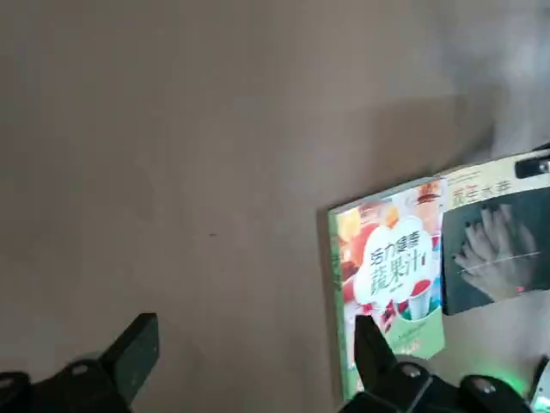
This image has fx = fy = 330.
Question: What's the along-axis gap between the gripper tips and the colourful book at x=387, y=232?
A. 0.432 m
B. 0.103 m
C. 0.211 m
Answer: C

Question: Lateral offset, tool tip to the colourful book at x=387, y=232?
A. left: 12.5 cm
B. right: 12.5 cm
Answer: B

